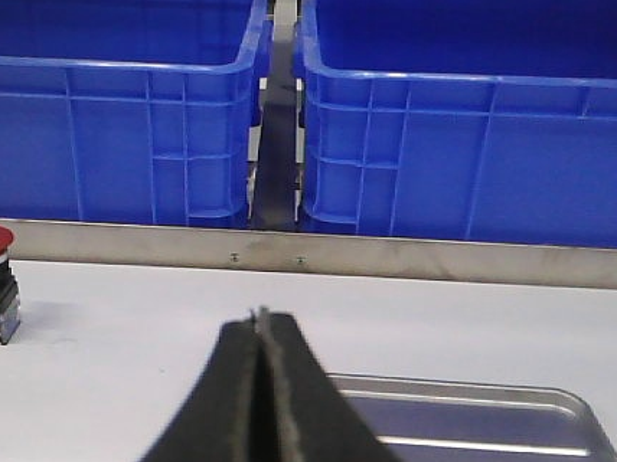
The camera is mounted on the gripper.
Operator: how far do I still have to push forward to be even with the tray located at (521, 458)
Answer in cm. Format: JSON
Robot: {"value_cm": 22.2}
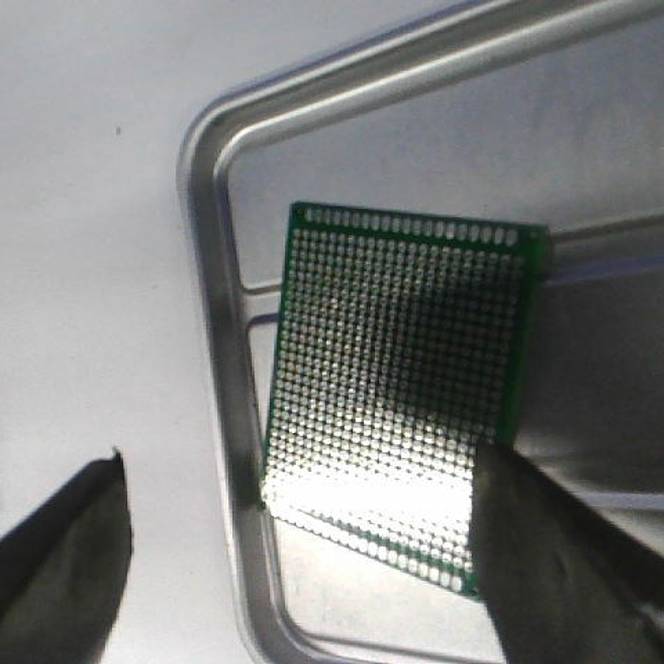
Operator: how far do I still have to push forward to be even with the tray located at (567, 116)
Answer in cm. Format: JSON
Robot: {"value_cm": 3.9}
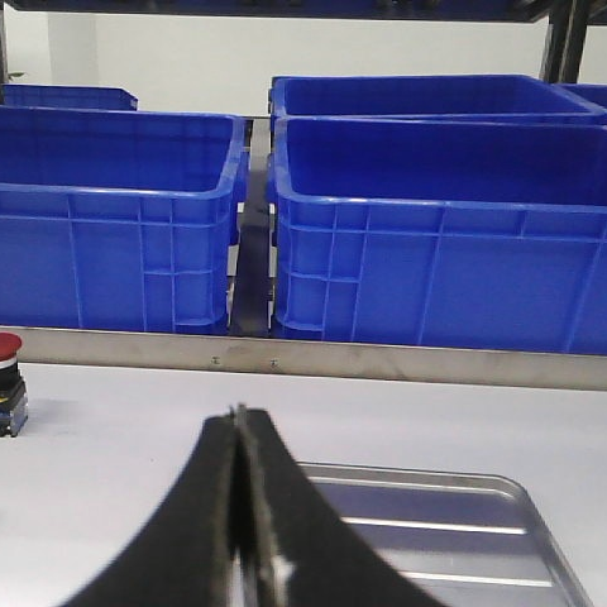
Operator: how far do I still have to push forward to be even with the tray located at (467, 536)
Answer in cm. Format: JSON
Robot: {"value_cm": 22.3}
